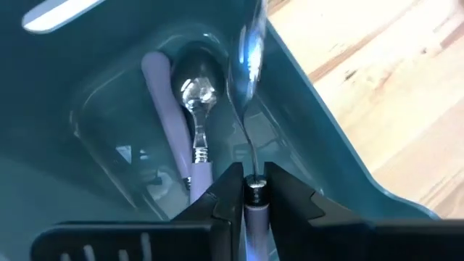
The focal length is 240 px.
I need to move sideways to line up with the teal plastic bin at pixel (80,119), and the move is 10.5 centimeters left.
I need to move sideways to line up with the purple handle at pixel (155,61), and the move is 6.1 centimeters left.
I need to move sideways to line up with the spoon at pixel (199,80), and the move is 3.2 centimeters left.
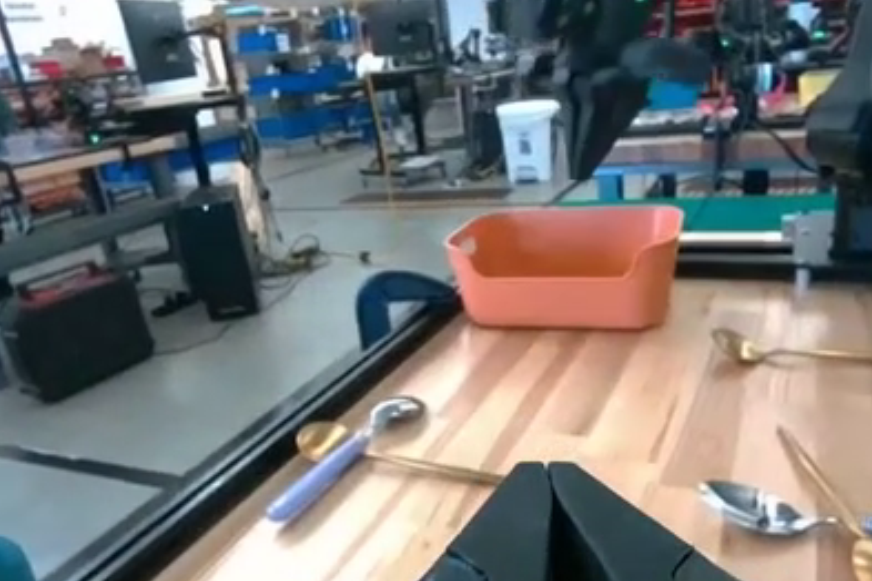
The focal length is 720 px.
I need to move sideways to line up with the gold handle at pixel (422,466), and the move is 5.0 centimeters left.
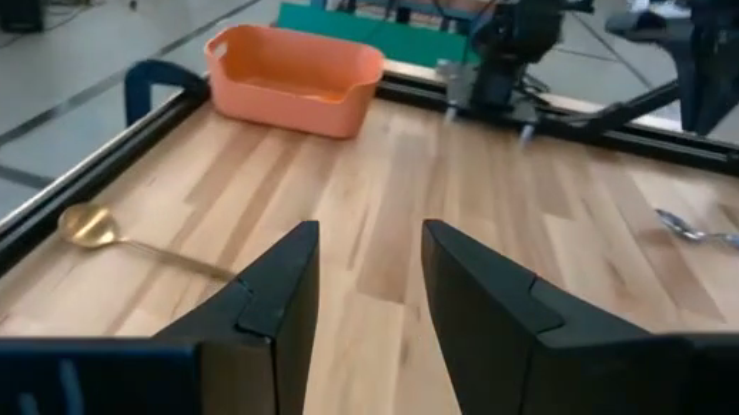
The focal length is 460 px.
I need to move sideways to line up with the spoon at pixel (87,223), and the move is 19.9 centimeters left.
